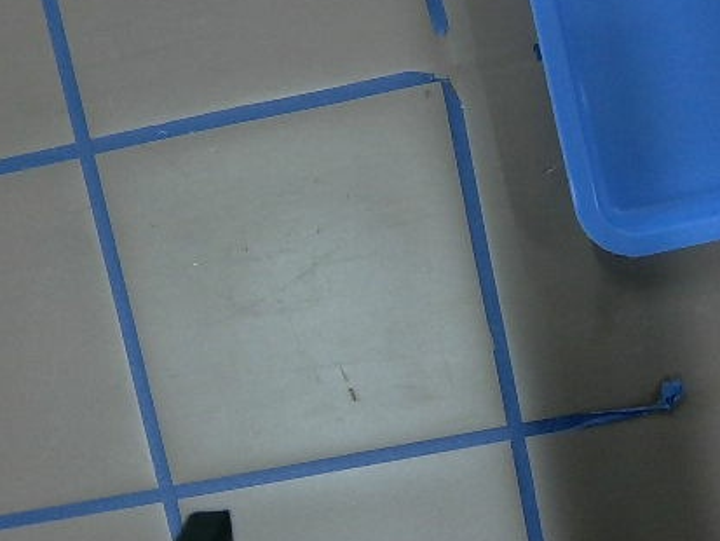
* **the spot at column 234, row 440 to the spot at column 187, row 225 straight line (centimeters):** 14.8
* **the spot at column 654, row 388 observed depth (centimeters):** 51.9
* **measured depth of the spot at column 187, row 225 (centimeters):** 54.0
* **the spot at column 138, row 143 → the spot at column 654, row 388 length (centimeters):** 37.2
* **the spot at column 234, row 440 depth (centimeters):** 56.1
